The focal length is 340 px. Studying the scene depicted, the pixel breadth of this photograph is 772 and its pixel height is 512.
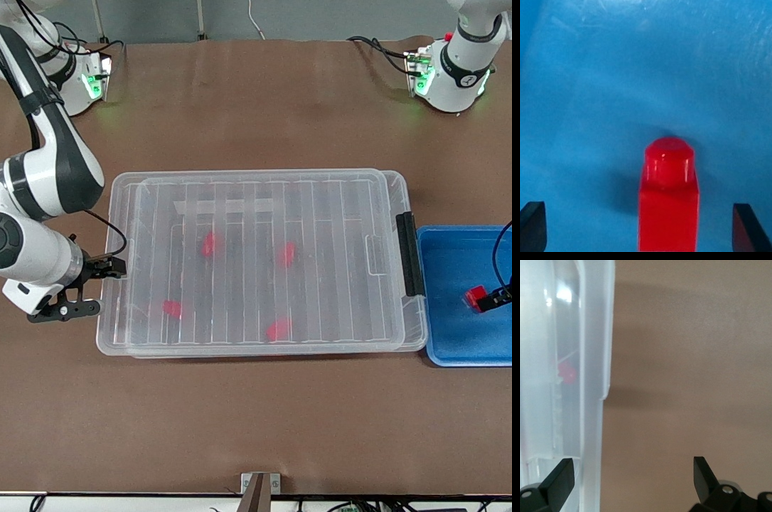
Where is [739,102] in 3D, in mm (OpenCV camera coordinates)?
(51, -13, 185)

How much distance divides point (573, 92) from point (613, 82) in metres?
0.02

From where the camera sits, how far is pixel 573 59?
181 mm

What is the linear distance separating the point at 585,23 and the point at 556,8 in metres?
0.02

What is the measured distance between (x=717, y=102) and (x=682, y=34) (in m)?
0.04

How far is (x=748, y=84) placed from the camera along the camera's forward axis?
18.1cm

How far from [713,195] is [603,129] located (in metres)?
0.08

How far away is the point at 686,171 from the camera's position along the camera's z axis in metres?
0.17

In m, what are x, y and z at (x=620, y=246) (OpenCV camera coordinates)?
(-0.016, 0.075, 0.221)

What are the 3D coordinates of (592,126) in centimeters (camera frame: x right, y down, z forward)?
(-3.0, 0.0, 19.4)

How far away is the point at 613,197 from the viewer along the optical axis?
209 mm

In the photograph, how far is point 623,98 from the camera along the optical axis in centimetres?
18.7

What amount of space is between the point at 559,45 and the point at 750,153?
0.12m

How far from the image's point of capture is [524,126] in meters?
0.20

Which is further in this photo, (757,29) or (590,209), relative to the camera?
(590,209)

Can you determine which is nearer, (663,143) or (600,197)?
(663,143)

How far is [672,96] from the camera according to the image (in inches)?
7.31

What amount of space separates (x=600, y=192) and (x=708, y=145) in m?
0.07

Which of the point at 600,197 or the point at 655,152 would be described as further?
the point at 600,197

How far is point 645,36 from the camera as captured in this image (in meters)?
0.17

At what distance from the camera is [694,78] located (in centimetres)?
18.2
